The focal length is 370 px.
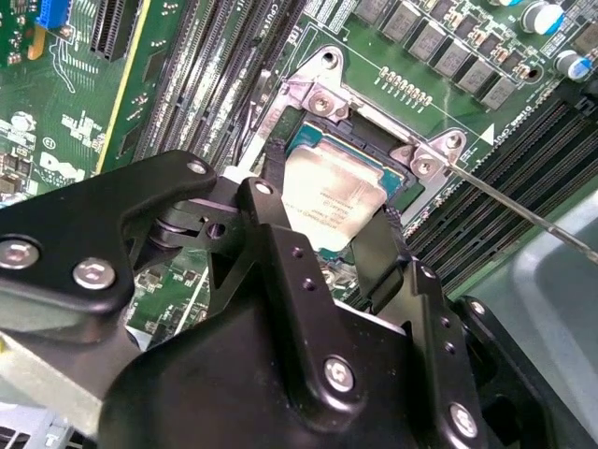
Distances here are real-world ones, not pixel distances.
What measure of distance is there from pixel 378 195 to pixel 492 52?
6.1 centimetres

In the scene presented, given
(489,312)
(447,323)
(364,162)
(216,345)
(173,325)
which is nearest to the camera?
(216,345)

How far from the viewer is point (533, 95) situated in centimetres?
12.9

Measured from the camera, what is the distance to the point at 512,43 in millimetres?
120

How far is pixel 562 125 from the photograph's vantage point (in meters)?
0.131

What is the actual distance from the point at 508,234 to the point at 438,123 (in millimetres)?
63

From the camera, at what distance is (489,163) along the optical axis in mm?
145

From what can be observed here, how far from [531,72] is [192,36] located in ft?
0.376

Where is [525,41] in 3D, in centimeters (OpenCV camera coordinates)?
(7.4, -5.9, 11.9)

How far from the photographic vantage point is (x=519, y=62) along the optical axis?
4.81 inches

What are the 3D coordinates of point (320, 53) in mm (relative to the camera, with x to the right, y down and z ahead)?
(8, -57, 124)

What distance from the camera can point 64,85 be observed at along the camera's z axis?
0.138 meters

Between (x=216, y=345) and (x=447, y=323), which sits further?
(x=447, y=323)

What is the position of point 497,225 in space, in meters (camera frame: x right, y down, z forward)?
(0.087, 0.001, 0.159)

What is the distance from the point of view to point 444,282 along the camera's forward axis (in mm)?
181

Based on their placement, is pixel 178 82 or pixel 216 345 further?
pixel 178 82

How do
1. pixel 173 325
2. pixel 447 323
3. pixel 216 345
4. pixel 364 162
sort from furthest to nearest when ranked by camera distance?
pixel 173 325, pixel 364 162, pixel 447 323, pixel 216 345

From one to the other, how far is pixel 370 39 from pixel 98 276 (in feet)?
0.356

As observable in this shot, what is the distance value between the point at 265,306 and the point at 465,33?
0.107 meters

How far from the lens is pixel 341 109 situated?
134mm

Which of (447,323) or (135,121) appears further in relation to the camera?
(135,121)

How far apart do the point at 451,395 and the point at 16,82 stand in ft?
0.574

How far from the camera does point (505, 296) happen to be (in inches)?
6.57
